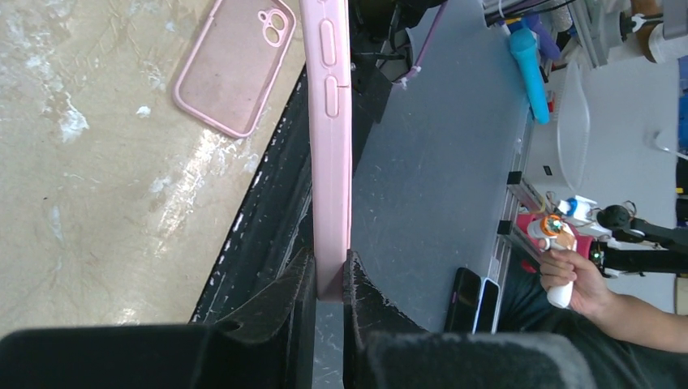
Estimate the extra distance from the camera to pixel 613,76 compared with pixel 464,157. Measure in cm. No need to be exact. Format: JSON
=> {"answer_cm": 180}
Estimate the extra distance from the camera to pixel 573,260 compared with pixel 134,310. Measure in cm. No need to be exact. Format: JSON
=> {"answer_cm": 30}
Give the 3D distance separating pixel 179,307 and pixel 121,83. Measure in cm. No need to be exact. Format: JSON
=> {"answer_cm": 19}
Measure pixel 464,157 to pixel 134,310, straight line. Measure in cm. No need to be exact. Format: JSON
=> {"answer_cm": 52}
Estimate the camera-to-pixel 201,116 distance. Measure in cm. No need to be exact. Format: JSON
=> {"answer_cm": 30}
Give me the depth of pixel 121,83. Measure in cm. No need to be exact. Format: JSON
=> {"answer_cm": 26}
